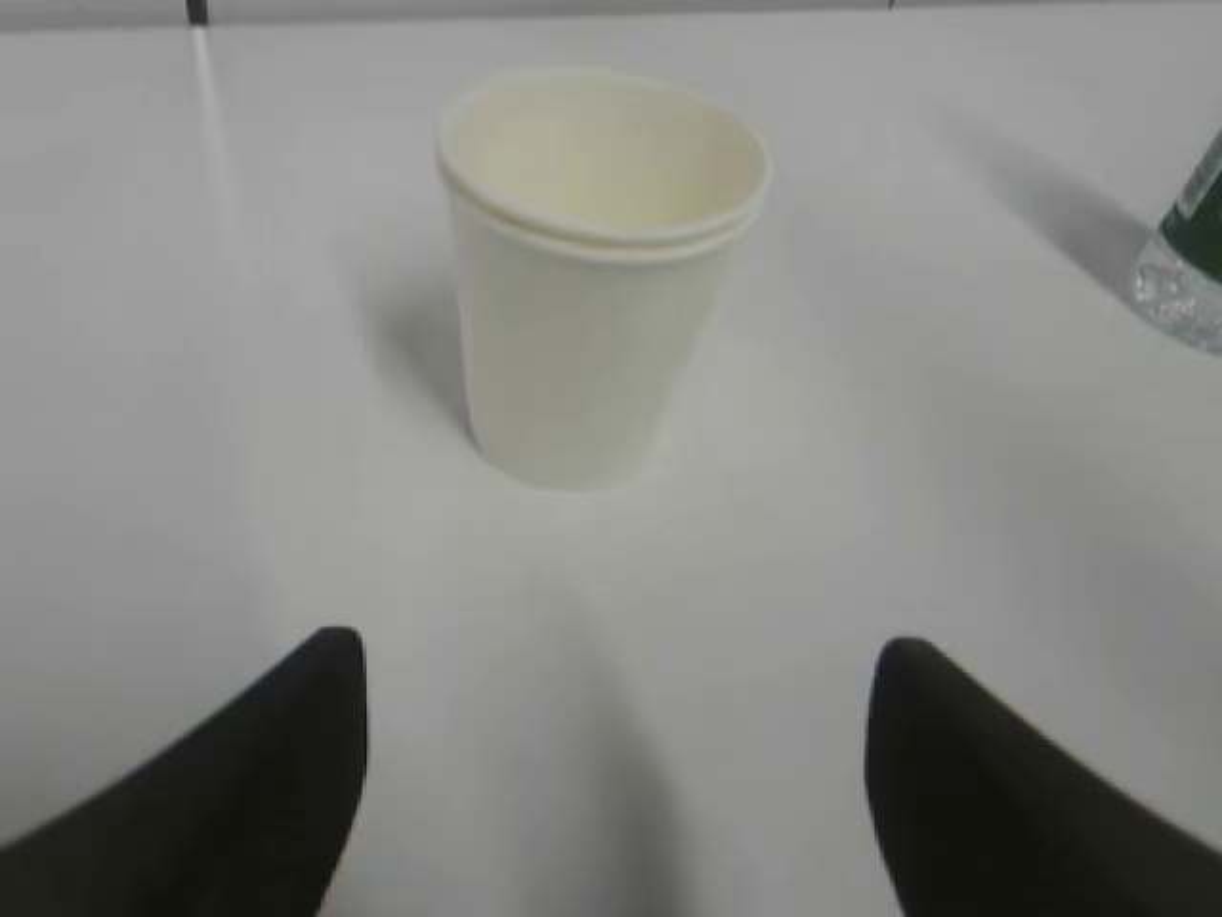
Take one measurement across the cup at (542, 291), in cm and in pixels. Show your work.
Real span ≈ 9.6 cm
Edges: (476, 433), (641, 79)
Span in the image = √((641 - 476)² + (433 - 79)²) = 391 px
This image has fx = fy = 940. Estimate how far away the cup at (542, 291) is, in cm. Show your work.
Distance from the camera = focal length · real span / span in the image = 940 · 9.6 / 391 = 23.1 cm
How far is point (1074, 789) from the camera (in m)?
0.080
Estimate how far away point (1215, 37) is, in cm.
60.4
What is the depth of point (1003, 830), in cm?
8.3
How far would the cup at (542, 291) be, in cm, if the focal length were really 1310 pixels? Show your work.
Distance from the camera = focal length · real span / span in the image = 1310 · 9.6 / 391 = 32.2 cm
